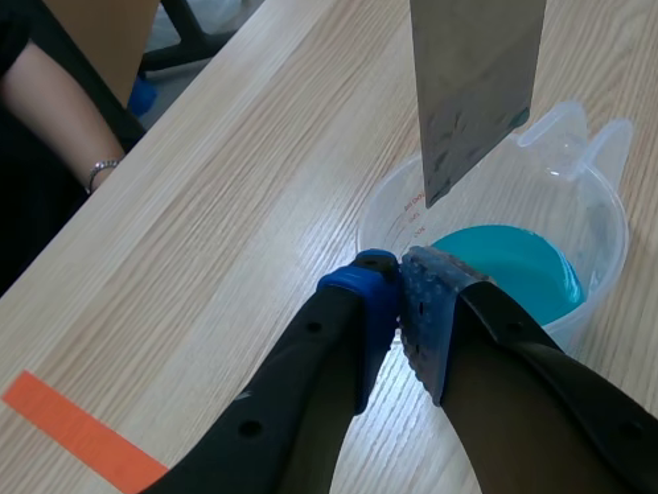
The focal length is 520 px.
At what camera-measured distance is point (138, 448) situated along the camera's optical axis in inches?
10.68

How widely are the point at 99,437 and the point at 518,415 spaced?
0.262 meters

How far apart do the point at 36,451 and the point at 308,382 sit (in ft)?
0.907

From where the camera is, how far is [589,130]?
0.301 meters

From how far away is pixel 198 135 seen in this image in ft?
1.317

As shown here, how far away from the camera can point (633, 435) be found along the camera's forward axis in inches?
2.51

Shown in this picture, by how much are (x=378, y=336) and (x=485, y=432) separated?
31mm

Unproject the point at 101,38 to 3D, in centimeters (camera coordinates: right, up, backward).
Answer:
(-47.7, 43.7, -111.2)

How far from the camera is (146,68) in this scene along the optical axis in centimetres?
182.0

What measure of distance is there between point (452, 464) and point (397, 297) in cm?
13.5

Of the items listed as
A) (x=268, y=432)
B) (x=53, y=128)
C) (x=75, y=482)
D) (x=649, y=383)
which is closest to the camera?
(x=268, y=432)

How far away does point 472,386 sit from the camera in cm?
9.6

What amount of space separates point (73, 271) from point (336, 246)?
18.5cm

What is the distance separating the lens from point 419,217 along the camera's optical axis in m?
0.231

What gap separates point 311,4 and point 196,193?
21.7 cm

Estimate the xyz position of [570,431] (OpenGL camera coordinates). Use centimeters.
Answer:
(3.3, -2.5, -6.8)

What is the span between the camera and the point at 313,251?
31.0cm

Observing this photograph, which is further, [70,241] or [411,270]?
[70,241]

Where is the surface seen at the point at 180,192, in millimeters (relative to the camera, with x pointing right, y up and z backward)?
(-104, 39, -372)

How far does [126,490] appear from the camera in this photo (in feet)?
0.855

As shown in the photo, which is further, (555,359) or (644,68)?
(644,68)

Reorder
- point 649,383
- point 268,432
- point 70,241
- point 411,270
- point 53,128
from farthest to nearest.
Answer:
point 53,128, point 70,241, point 649,383, point 411,270, point 268,432

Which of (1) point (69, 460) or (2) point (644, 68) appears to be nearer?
(1) point (69, 460)
